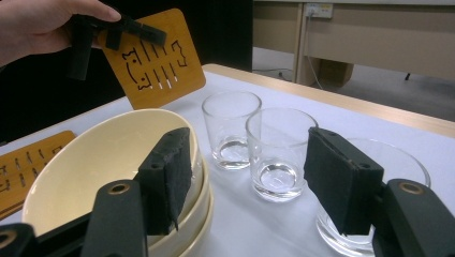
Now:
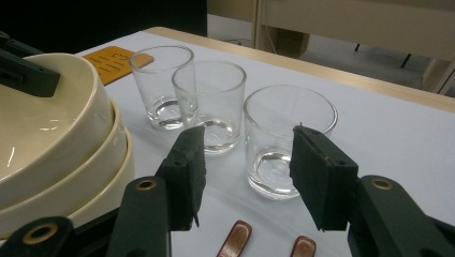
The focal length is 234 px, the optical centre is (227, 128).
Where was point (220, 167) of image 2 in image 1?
[288, 217]
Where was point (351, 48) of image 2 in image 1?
[401, 77]
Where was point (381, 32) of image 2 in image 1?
[439, 61]
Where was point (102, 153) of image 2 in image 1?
[196, 209]
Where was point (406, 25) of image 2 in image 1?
out of view
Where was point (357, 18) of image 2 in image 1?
[410, 48]
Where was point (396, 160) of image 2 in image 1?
out of view
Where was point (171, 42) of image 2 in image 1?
[225, 80]
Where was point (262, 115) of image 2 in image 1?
hidden
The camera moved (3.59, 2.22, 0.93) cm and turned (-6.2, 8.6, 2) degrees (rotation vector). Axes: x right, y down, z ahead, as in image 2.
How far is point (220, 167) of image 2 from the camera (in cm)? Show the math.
In image 1: (288, 217)
Lens distortion: small
Without the rotation = (288, 217) rotated by (6.2, -8.6, -2) degrees = (253, 186)
Shift in x = 253 - 220 = 33 px
Pixels from centre = 253 - 227 = 26 px
Depth = (focal length * move right - pixels from centre * move ahead) / shift = (234 * 3.59 - 26 * 0.93) / 33 = (840.06 - 24.18) / 33 = 815.88 / 33 = 24.7 cm
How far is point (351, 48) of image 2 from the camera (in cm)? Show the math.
In image 1: (401, 77)
Lens distortion: small
Without the rotation = (401, 77) rotated by (6.2, -8.6, -2) degrees = (354, 51)
Shift in x = 354 - 351 = 3 px, too small to triangulate
Estimated depth: about 218.5 cm
